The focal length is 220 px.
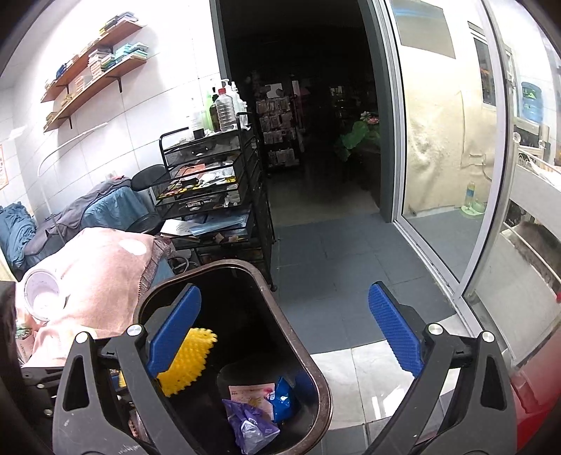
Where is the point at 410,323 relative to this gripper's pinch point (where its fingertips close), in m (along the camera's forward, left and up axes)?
(-0.059, -0.050, -0.003)

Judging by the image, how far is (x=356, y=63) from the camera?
203.5 centimetres

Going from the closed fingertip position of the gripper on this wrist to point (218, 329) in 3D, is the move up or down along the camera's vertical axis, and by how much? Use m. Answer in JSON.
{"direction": "down", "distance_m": 0.170}

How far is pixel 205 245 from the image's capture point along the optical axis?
2.548 feet

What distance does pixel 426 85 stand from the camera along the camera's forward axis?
954 millimetres

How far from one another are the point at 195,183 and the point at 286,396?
672 millimetres

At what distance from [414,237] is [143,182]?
5.937 ft

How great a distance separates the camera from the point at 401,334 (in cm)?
7.2

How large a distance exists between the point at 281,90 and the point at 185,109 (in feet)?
7.097

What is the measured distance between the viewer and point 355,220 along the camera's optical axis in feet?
5.377

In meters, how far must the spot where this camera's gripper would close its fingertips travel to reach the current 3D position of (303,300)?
0.980

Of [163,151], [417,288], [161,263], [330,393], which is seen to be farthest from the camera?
[417,288]

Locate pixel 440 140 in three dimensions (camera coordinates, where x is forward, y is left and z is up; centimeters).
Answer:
(114.4, -110.8, 61.1)

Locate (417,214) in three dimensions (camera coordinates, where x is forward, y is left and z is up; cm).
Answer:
(140.8, -100.1, 8.7)

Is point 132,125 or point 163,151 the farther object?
point 132,125

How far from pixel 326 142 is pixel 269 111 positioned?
1022 mm

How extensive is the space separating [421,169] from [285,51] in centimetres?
221.7

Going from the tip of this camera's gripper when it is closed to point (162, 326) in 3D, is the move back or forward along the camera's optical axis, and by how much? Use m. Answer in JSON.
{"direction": "back", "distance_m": 0.056}

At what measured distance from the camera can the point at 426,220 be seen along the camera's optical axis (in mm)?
1350

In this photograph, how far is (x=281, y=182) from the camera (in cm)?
267.9

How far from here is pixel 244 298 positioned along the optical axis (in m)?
0.362

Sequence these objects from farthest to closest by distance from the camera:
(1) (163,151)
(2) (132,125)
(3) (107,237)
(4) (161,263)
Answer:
(2) (132,125) → (1) (163,151) → (4) (161,263) → (3) (107,237)

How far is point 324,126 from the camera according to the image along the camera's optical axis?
300.5cm

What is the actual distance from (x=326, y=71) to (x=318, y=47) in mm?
379

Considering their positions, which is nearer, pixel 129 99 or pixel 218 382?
pixel 218 382

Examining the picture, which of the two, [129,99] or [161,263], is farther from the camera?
[129,99]

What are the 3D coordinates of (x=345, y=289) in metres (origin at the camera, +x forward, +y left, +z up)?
(1.060, -0.319, -0.329)
